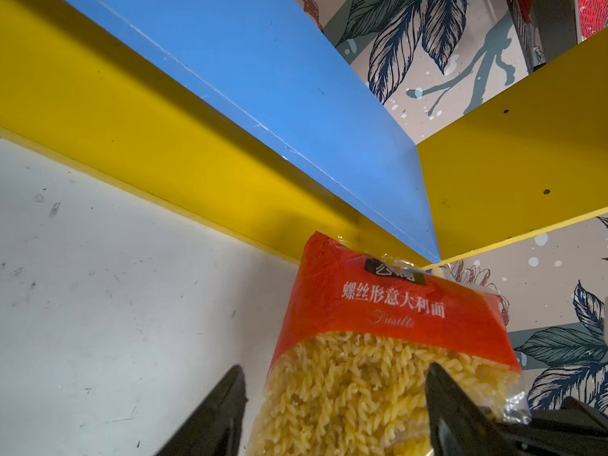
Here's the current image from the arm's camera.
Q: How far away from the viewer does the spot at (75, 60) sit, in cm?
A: 25.4 cm
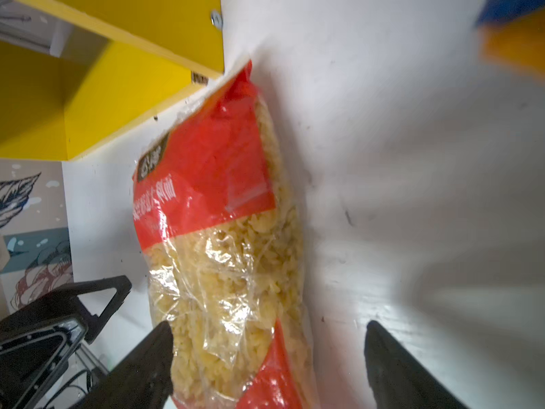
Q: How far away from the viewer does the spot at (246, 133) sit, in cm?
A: 11.7 cm
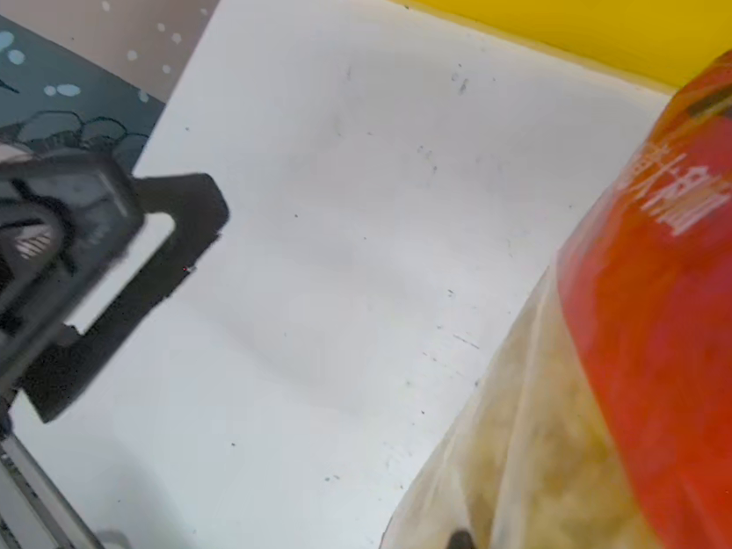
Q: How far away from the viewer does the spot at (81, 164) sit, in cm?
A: 12.5 cm
